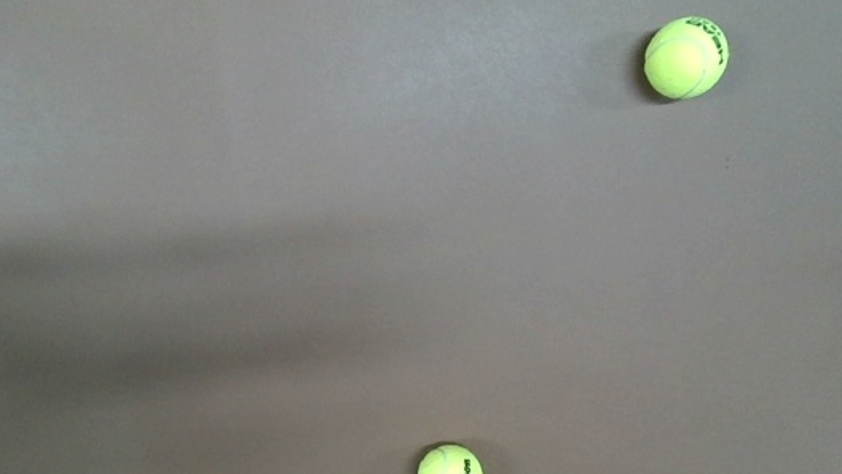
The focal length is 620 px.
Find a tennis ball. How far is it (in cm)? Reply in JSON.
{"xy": [688, 53], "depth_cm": 50.5}
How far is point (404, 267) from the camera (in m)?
0.60
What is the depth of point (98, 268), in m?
0.60
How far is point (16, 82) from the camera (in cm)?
55.2
